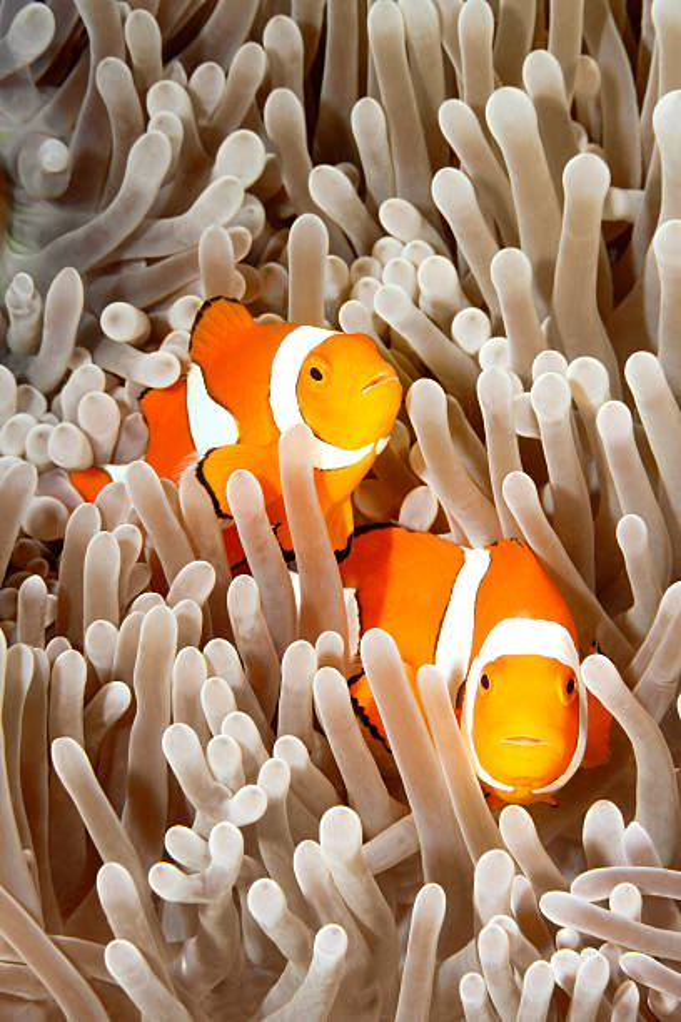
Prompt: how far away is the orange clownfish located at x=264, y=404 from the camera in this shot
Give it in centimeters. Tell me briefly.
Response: It's roughly 38.4 cm from the lens.

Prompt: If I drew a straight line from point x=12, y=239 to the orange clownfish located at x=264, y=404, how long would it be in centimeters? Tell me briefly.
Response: About 9.2 cm, straight-line.

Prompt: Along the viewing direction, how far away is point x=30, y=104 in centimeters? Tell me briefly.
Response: Close to 43.6 cm.

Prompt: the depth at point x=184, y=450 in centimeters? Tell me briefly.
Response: Approximately 39.8 cm.

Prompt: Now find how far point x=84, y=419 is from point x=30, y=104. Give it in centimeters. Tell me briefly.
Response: Roughly 8.6 cm.

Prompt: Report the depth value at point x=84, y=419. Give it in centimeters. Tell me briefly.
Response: 40.4 cm or so.

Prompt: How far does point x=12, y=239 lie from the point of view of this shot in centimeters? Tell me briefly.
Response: Estimated at 43.5 cm.

